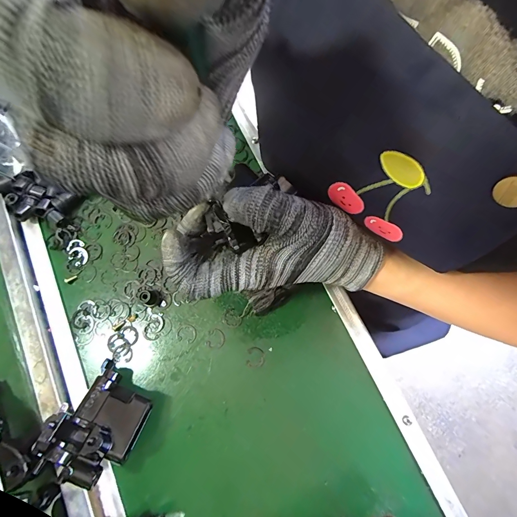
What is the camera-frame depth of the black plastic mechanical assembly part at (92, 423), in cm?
24.7
